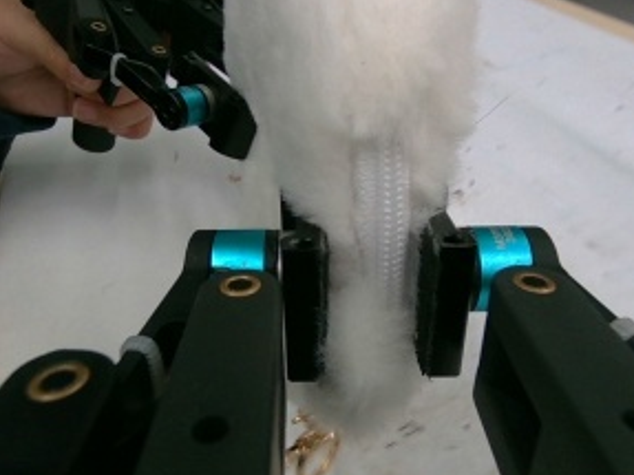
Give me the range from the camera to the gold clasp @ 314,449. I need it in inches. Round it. Approx. 7 in.
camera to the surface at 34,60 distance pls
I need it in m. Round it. Approx. 0.24 m.
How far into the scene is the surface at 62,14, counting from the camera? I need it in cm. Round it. Approx. 19 cm.
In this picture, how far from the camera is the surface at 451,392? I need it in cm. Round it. Approx. 19 cm.
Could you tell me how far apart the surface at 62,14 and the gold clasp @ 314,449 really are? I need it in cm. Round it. Approx. 20 cm.
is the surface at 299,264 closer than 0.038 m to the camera No.
